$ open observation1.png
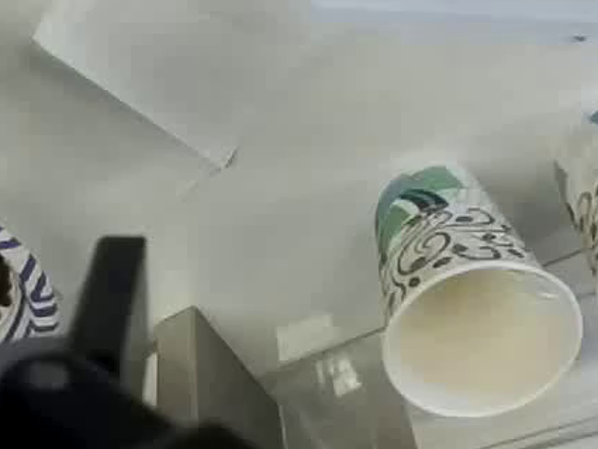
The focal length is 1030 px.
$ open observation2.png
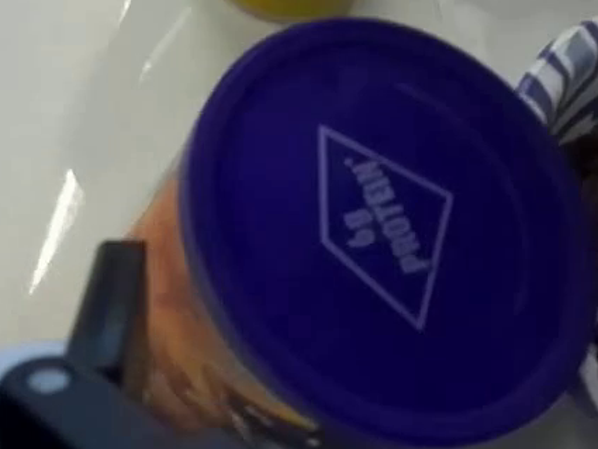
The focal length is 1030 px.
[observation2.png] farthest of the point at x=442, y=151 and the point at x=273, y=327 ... The point at x=442, y=151
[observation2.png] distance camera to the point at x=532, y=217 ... 210 mm
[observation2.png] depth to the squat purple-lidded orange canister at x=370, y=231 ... 195 mm
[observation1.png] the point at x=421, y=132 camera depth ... 535 mm
